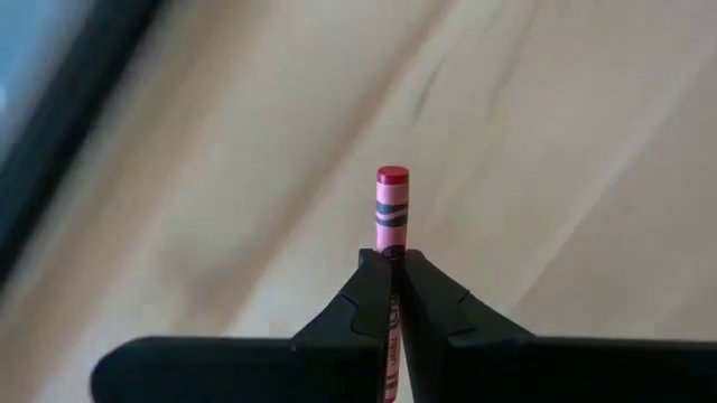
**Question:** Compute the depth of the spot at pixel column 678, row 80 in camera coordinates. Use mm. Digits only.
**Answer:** 127

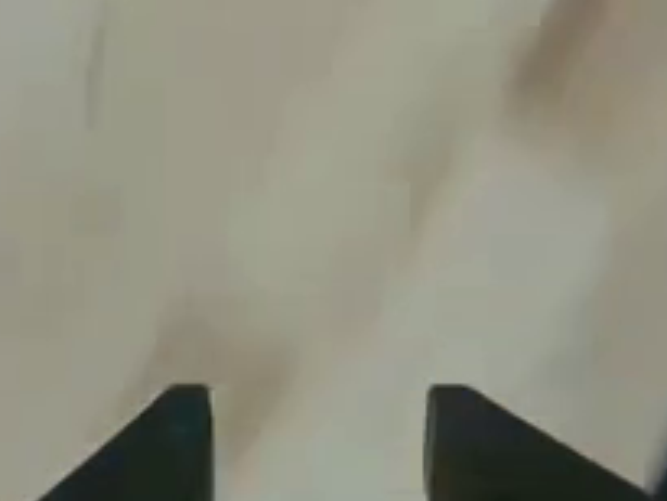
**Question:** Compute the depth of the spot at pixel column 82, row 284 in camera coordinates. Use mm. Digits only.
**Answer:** 191

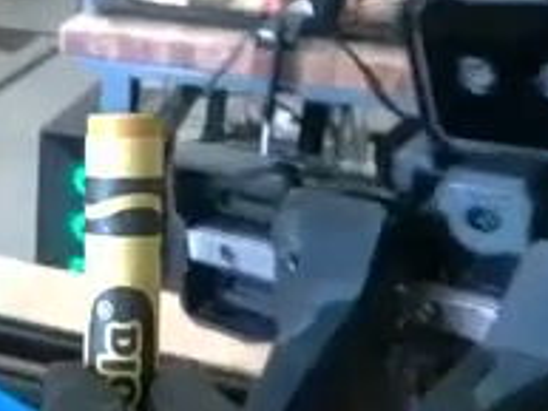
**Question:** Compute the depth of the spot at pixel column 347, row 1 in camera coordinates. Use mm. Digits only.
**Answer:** 1556

